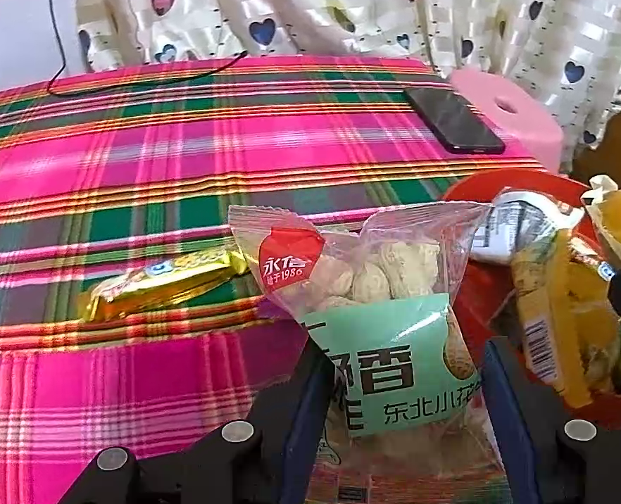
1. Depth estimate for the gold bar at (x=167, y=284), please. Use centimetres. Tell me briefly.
Measured from the camera, the gold bar at (x=167, y=284) is 26.2 centimetres away.
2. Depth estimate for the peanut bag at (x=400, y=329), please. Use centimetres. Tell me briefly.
Measured from the camera, the peanut bag at (x=400, y=329) is 10.0 centimetres away.
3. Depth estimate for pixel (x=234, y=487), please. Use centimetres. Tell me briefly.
Measured from the camera, pixel (x=234, y=487) is 6.7 centimetres away.
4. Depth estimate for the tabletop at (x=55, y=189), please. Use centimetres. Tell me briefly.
Measured from the camera, the tabletop at (x=55, y=189) is 35.1 centimetres away.
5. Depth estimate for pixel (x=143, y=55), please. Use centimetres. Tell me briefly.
Measured from the camera, pixel (x=143, y=55) is 59.3 centimetres away.
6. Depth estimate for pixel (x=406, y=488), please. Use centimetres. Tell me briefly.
Measured from the camera, pixel (x=406, y=488) is 11.2 centimetres away.
